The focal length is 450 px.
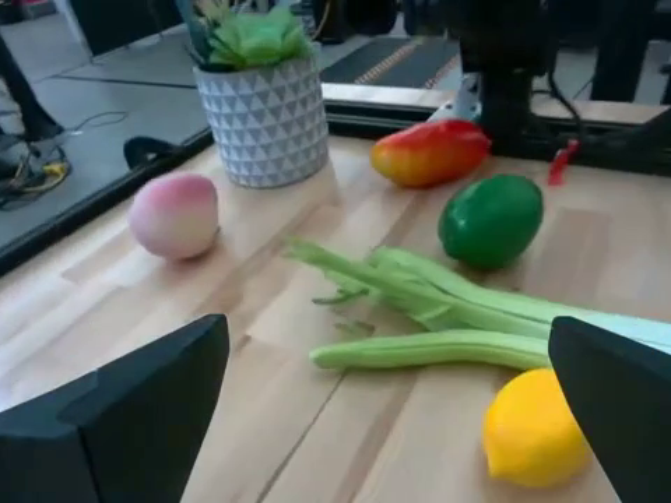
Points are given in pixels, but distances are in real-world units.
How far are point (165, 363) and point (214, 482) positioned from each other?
0.21 metres

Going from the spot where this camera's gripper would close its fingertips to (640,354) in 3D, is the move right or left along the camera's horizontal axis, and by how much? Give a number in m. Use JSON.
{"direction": "right", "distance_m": 0.042}

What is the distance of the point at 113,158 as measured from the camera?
9.330 ft

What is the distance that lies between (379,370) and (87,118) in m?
3.88

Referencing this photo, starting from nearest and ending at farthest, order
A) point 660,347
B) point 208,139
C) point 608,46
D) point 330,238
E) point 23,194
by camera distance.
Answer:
point 660,347, point 330,238, point 208,139, point 608,46, point 23,194

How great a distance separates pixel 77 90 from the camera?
4.12 meters

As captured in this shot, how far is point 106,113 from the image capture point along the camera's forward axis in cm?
352.5

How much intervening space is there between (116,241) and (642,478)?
18.96 inches

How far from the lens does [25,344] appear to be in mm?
362

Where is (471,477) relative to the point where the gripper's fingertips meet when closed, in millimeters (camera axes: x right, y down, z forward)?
(57, 98, 123)

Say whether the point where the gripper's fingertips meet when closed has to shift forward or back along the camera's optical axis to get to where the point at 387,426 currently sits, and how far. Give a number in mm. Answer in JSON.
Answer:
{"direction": "forward", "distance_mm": 153}

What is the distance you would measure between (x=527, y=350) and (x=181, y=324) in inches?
9.92

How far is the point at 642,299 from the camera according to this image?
307 millimetres

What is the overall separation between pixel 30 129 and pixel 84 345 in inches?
136.25

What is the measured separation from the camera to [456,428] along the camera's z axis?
10.02 inches

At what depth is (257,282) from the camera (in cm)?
38.3

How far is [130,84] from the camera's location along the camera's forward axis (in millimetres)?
4069

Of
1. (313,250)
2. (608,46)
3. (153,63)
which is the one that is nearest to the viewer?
(313,250)

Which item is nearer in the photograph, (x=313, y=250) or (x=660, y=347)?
(x=660, y=347)

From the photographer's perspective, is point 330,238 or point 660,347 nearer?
point 660,347

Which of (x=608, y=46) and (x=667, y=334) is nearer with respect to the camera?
(x=667, y=334)

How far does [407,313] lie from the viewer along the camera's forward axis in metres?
0.32

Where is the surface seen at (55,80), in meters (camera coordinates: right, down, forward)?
(-2.698, -1.650, 4.427)

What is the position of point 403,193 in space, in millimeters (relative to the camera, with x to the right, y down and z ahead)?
(70, -59, 462)

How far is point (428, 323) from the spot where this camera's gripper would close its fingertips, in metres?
0.20

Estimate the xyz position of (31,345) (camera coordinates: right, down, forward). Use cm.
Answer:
(-23.9, 7.4, 36.0)

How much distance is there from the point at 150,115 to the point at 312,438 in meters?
3.57
